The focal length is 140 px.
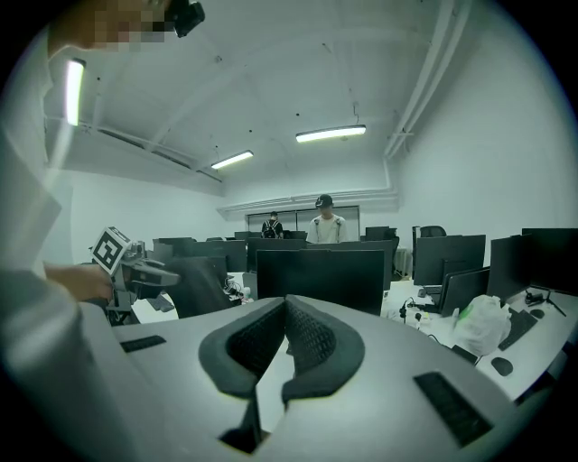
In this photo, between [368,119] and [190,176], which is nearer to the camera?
[368,119]

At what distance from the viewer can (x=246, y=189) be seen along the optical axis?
4.140 m

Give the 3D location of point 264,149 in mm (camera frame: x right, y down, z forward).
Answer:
(-597, -2065, 3239)

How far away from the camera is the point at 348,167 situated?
3086 mm

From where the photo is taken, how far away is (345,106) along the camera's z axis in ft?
6.082

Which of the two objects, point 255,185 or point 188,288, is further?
point 255,185

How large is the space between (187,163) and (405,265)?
6202 mm

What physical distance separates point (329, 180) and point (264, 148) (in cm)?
185.8

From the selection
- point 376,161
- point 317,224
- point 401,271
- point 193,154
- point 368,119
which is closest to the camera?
point 317,224

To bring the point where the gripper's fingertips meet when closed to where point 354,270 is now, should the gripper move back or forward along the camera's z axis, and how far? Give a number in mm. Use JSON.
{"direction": "forward", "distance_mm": 364}

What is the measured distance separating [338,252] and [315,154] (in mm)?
3548

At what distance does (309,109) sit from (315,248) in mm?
2600

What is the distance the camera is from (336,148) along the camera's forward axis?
314.2 cm

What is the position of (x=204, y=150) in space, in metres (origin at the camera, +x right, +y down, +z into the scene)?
(-2.183, -2.076, 3.000)

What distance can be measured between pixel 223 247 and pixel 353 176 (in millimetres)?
3260

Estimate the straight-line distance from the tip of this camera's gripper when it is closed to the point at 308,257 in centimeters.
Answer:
43.9

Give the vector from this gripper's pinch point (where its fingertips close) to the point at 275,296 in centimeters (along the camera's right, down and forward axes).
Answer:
(-4.3, 25.0, 46.5)

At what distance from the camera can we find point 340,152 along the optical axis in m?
3.105

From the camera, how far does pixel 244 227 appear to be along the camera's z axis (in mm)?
4394

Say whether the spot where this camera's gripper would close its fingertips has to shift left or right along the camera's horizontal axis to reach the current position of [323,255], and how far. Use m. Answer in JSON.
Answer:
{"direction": "right", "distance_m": 0.149}

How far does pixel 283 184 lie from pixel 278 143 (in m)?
1.086

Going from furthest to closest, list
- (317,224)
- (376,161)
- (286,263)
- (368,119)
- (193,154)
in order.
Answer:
(193,154), (376,161), (368,119), (317,224), (286,263)

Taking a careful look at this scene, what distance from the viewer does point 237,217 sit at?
14.674 feet

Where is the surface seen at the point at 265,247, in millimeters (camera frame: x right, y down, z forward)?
(-166, 150, 1053)

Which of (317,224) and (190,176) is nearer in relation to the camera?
(317,224)

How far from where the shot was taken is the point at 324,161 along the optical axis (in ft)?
10.744

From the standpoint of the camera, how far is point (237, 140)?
9.228ft
